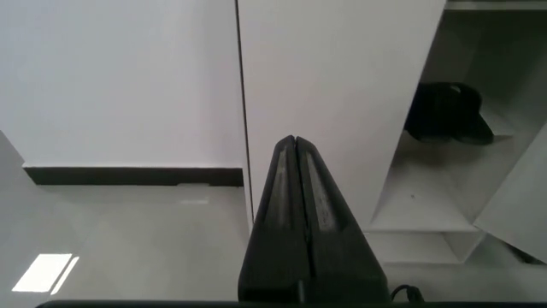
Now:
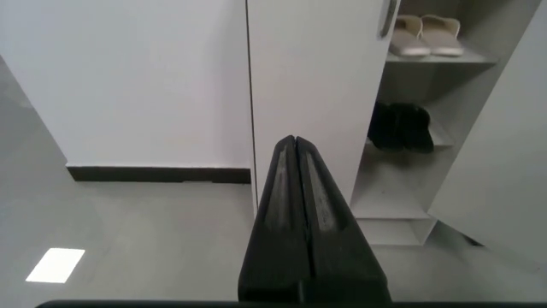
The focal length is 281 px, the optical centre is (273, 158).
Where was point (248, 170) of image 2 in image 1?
[240, 170]
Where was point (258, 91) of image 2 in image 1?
[251, 54]
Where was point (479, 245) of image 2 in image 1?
[536, 264]
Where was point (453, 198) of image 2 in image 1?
[513, 207]
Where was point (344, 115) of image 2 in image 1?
[376, 91]
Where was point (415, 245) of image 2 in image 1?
[453, 263]
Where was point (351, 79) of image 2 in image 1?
[390, 36]
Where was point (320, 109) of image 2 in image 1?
[342, 82]
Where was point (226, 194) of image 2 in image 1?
[217, 199]
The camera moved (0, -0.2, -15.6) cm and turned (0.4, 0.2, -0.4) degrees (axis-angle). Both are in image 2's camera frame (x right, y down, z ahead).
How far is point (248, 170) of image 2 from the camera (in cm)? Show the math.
In image 1: (240, 170)
Lens distortion: small
With the camera's turn undone = (240, 170) rotated by (-0.4, -0.2, 0.4) degrees = (239, 172)
Parallax in x = 239 - 248 = -9 px, too small to triangulate
Estimated depth ≈ 89.8 cm
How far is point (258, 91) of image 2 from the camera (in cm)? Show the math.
In image 1: (251, 54)
Lens distortion: small
With the camera's turn undone = (251, 54) rotated by (-0.4, -0.2, 0.4) degrees = (251, 56)
Parallax in y = 56 - 91 = -35 px
Pixels from centre = 56 - 158 = -102 px
Depth = (focal length · move down - pixels from centre · move ahead) / parallax = (281 · (-0.2) - (-102) · (-15.6)) / (-35) = (-56.2 - 1591.2) / (-35) = -1647.4 / (-35) = 47.1 cm
